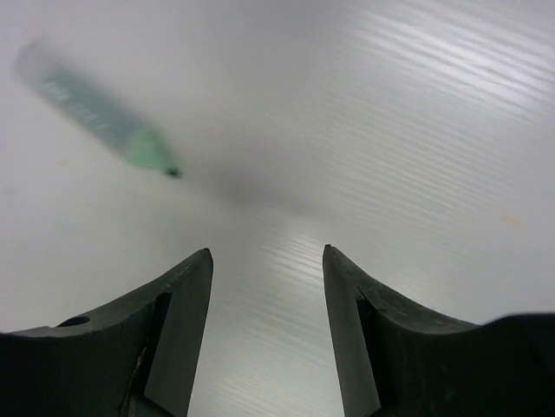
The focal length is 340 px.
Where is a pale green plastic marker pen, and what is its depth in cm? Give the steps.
Pixel: (39, 67)
Opposite edges: (21, 52), (179, 175)
Span in the image = √((179 − 21)² + (175 − 52)²) = 200 px
Actual span ≈ 10.6 cm
Distance = focal length × actual span / span in the image = 340 × 10.6 / 200 = 18.0 cm
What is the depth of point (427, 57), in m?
0.17
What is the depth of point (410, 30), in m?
0.16
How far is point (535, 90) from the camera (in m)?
0.16
